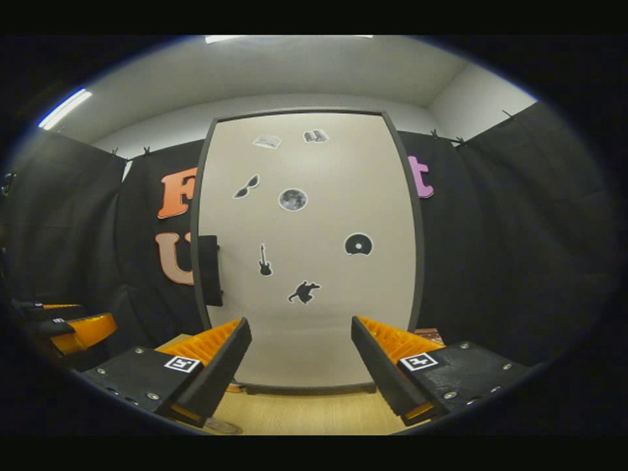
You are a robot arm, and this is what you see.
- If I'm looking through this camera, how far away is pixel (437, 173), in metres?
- 1.076 metres
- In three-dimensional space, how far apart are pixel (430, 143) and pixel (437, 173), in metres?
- 0.242 metres
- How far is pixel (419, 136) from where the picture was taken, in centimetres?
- 109.6 centimetres
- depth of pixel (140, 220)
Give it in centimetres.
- 96.5 centimetres
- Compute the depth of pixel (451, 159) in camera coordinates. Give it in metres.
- 1.001 metres
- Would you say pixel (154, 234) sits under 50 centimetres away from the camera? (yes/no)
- No
